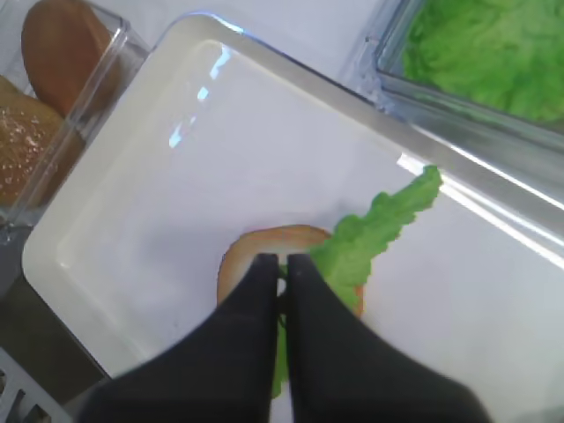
Question: Along the viewing direction, how far away is the surface at (378, 181)? Give it in inches. No need to be exact.
Answer: 11 inches.

Question: how far the surface at (260, 136) from the surface at (153, 19)
Give it in inches. No need to be exact.
Answer: 6 inches.

Question: Depth comparison between the surface at (544, 217) and the surface at (275, 269): which is farther?
Answer: The surface at (544, 217).

Question: How far away from the viewer does the surface at (260, 136) sit? Give it in inches. No need to be exact.
Answer: 13 inches.

Question: If I'm looking through this camera, how far away is the surface at (153, 19)? Give it in inches. No need to be exact.
Answer: 15 inches.

Question: nearer the camera? the surface at (12, 118) or the surface at (316, 221)
Answer: The surface at (316, 221).

Question: How far apart, point to point, are the surface at (378, 181) and the surface at (316, 221)? Give it in inches. No need to be exact.
Answer: 2 inches.

